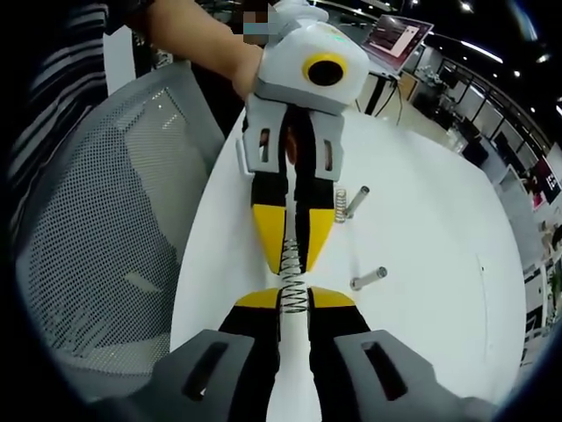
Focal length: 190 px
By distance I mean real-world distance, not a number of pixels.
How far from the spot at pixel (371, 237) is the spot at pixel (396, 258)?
5.0 centimeters or so.
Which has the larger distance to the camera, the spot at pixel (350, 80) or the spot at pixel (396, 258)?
My answer is the spot at pixel (396, 258).
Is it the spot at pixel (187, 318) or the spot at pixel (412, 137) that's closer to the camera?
The spot at pixel (187, 318) is closer.
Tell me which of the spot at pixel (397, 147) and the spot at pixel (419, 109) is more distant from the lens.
The more distant is the spot at pixel (419, 109).
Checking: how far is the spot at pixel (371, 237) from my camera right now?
That's 24.4 centimeters.
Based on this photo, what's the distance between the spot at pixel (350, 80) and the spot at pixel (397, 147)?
It comes to 40.9 centimeters.
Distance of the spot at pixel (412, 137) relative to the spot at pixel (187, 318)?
The distance is about 70.5 centimeters.
